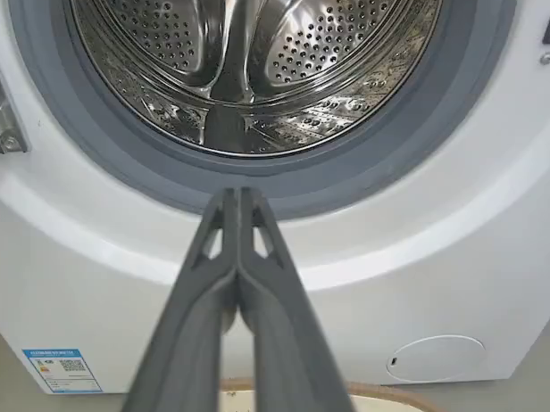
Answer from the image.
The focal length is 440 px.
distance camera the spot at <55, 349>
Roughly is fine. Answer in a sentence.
It's 50 cm away.
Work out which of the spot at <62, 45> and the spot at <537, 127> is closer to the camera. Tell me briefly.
Should be the spot at <62, 45>.
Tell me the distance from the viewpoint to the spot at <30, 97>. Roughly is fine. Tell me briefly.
Roughly 31 cm.
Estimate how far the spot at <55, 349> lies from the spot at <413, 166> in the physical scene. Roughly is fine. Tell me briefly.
Straight line: 44 cm.
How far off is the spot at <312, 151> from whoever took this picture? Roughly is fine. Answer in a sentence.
I'd estimate 45 cm.
